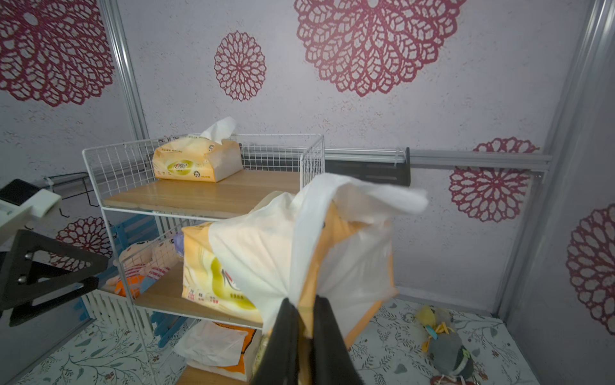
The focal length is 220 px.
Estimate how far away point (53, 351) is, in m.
0.54
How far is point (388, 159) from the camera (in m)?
0.56
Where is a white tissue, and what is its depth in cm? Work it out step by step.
Position in the image: (221, 130)
Edge pixels: (209, 139), (235, 120)
Span in the image = sqrt((235 - 209)^2 + (139 - 120)^2) = 32 px
Actual span ≈ 6.1 cm
Depth = focal length * actual span / span in the image = 220 * 6.1 / 32 = 41.9 cm
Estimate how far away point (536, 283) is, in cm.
52.7
